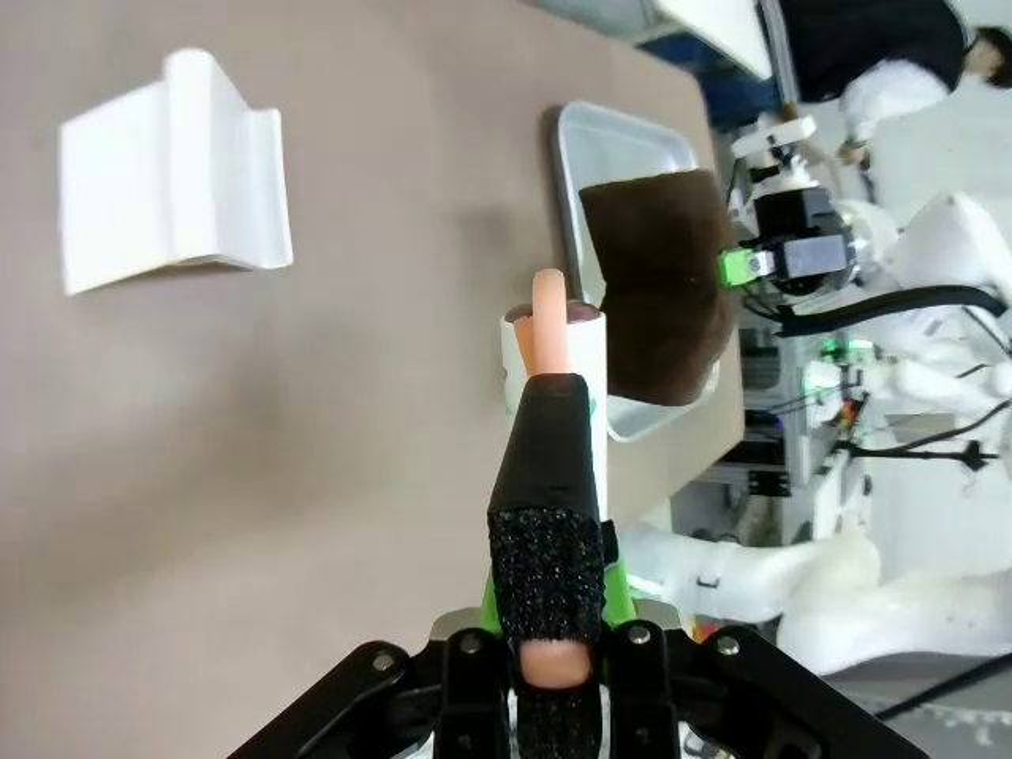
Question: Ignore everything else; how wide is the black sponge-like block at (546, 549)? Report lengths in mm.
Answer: 21 mm

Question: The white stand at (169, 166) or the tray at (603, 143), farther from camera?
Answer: the tray

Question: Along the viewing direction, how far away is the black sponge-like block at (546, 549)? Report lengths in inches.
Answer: 4.1 in

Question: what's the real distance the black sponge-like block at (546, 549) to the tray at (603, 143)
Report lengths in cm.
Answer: 60.1 cm

